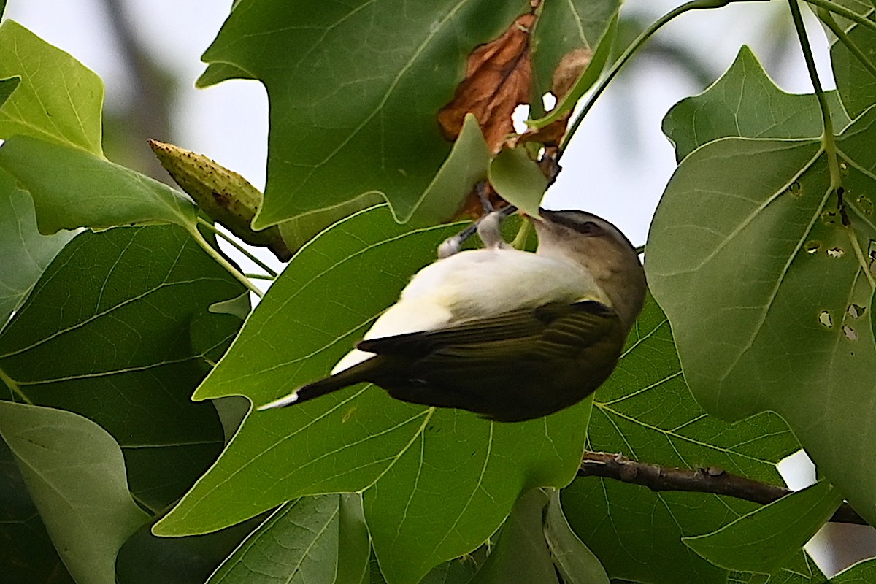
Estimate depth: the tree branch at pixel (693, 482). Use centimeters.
roughly 46.6 cm

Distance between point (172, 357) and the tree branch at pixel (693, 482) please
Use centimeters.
roughly 16.3 cm

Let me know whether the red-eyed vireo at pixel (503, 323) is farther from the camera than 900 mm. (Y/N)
N

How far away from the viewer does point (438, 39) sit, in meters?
roughly 0.406 m

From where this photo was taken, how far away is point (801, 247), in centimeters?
roughly 44.6 cm

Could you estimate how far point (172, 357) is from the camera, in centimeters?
roughly 48.6 cm

